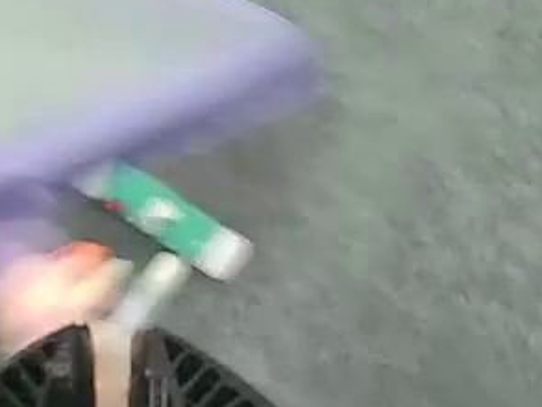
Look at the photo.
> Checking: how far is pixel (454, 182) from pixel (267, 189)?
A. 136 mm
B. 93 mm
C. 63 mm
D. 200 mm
B
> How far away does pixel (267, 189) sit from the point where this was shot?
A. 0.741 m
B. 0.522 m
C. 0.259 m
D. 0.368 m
D
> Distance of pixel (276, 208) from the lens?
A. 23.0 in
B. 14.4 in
B
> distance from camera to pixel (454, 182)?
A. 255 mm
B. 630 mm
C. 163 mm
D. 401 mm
D
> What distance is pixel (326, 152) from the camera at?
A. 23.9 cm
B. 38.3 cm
B
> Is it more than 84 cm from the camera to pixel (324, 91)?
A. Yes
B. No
B
